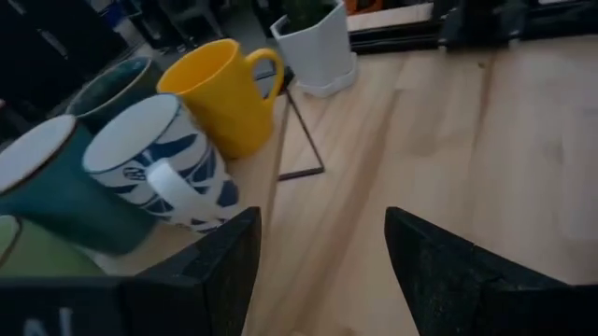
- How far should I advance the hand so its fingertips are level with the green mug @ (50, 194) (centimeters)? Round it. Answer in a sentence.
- Depth-wise, along the approach, the green mug @ (50, 194) lies in front of the fingers by 11 cm.
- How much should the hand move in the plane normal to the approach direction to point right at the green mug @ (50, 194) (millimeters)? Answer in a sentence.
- Aligning the claw with the green mug @ (50, 194) in the end effector's frame takes 202 mm left and 40 mm down.
